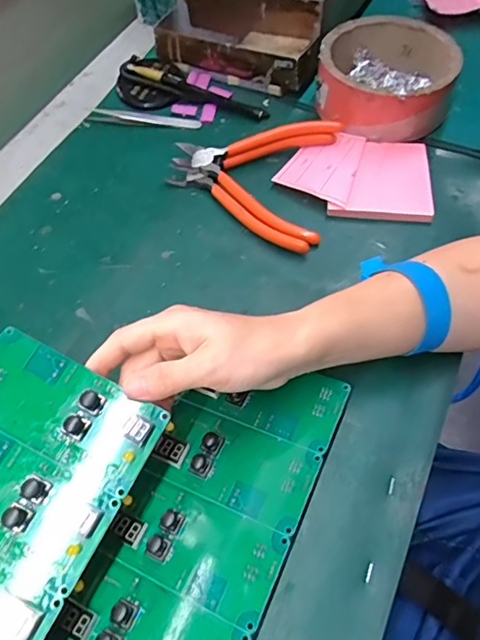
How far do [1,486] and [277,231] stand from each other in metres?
0.26

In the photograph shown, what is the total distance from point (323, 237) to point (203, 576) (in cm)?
26.4

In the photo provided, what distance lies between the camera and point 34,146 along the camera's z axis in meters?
0.48

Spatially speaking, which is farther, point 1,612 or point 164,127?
point 164,127

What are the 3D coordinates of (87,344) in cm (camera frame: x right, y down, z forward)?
(-11.1, 1.8, 36.9)

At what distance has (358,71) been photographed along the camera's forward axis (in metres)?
0.50

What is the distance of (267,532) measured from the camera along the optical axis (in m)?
0.28

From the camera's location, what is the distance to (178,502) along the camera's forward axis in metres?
0.30

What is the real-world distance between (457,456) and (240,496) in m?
0.30

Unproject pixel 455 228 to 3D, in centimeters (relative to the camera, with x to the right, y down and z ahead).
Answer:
(17.8, -7.6, 41.8)

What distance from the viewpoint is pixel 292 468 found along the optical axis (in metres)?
0.30

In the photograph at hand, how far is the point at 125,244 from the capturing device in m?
0.42

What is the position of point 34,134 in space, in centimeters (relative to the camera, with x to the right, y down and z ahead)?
(-19.7, -17.8, 48.6)

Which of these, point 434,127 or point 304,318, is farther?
point 434,127

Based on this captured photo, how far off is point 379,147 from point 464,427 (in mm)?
800

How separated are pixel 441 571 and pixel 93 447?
31.0 cm

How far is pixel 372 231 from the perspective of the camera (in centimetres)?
41.6

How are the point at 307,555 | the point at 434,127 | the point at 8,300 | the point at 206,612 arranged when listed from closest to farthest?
the point at 206,612 < the point at 307,555 < the point at 8,300 < the point at 434,127

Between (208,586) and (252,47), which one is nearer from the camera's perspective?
(208,586)

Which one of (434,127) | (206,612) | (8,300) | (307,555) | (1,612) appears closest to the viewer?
(1,612)

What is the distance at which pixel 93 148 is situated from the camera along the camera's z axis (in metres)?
0.47

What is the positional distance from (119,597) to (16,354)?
0.470ft

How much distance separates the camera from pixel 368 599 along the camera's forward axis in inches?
11.04
